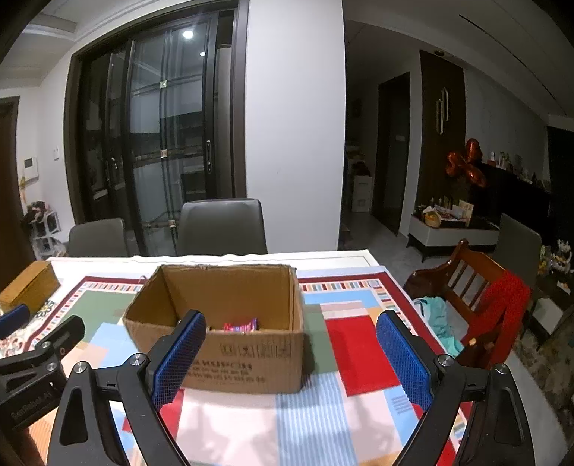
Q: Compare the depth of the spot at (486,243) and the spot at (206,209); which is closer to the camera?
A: the spot at (206,209)
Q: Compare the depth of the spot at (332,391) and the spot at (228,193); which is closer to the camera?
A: the spot at (332,391)
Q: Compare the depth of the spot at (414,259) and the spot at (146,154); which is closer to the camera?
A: the spot at (146,154)
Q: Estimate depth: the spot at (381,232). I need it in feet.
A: 9.2 feet
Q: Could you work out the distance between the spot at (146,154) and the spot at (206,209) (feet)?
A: 2.9 feet
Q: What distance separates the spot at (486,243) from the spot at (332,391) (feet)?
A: 9.4 feet
